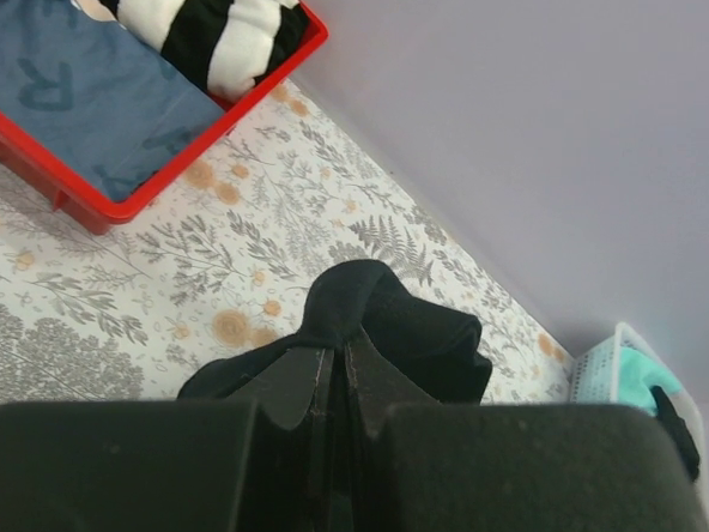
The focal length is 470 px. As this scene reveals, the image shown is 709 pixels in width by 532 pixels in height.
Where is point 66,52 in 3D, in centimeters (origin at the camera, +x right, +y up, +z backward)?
(-28.5, 21.2, -45.2)

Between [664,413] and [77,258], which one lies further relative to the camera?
[664,413]

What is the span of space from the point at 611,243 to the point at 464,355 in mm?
638

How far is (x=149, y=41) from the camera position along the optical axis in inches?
20.12

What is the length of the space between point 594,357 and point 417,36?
58.7cm

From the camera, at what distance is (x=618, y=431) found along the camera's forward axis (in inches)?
1.29

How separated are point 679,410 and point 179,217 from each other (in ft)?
2.93

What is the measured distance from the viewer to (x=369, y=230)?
66.0 cm

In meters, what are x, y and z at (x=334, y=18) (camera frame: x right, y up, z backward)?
(-0.027, 0.336, -0.634)

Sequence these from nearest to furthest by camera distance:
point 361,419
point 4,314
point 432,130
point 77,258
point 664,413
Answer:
point 361,419
point 4,314
point 77,258
point 432,130
point 664,413

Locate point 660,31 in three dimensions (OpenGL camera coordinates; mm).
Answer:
(334, 256, -517)

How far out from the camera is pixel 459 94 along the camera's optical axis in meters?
0.64

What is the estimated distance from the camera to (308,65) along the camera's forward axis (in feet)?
2.25

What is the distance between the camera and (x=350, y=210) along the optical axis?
652 millimetres

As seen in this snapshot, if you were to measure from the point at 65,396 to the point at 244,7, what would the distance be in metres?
0.45

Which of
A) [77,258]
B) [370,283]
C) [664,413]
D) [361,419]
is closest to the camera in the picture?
[361,419]

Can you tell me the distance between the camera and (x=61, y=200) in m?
0.40

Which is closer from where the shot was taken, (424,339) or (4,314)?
(424,339)

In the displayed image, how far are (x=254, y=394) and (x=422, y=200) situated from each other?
27.55 inches

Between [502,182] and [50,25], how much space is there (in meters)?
0.59

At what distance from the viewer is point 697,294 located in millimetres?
716

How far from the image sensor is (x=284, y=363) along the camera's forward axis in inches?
3.88
